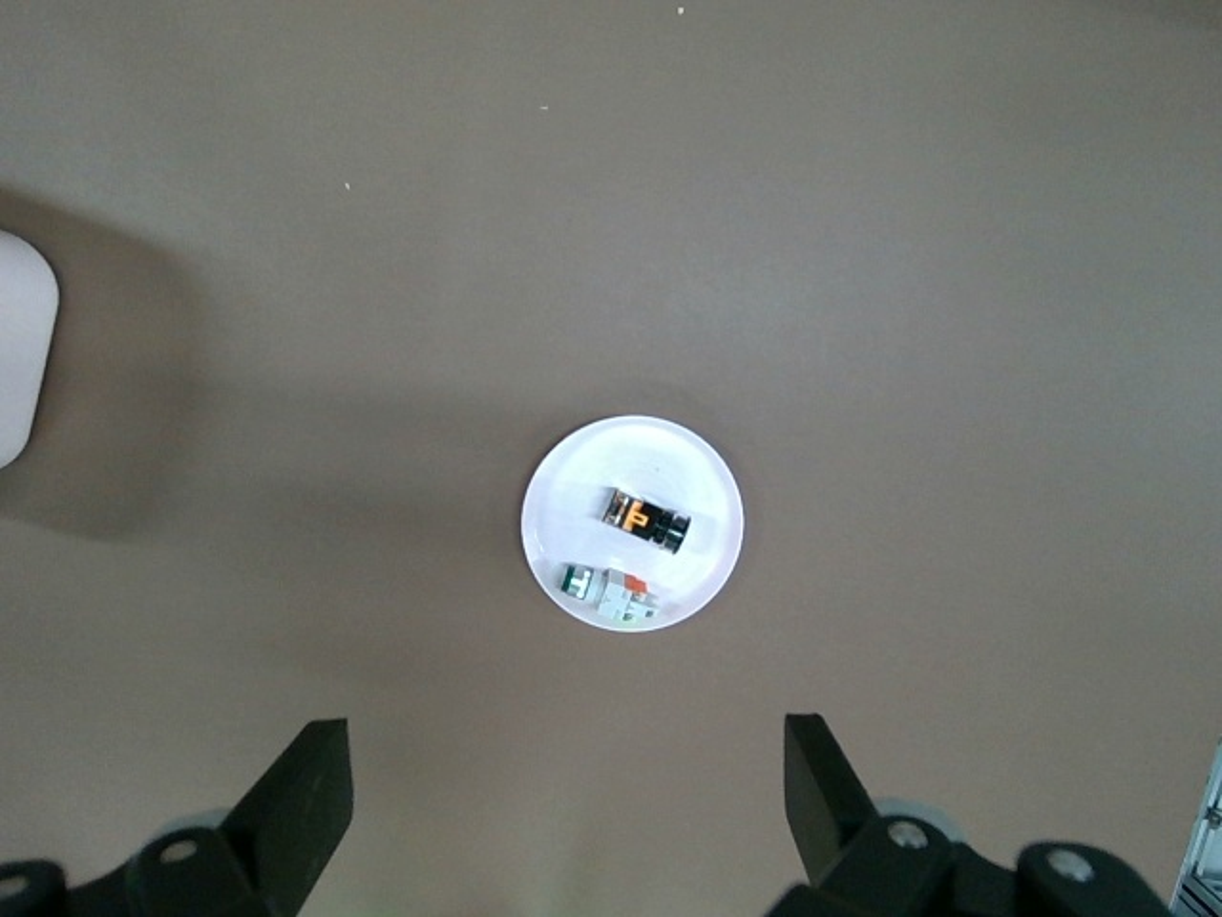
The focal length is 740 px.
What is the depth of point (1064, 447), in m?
0.628
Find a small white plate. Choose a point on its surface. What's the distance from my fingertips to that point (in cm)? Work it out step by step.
Where the fingertips would meet: pixel (566, 730), depth ≈ 16.4 cm
Small white plate: pixel (646, 457), depth ≈ 62.0 cm
Ahead = object depth - fingertip depth = 62.0 - 16.4 = 45.6 cm
Right of the fingertips ≈ 3.7 cm
Down from the fingertips ≈ -6.3 cm
Distance = √(ahead² + right² + down²) = √(45.6² + 3.7² + (-6.3)²) = 46.2 cm
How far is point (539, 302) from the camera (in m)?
0.601
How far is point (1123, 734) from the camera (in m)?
0.672
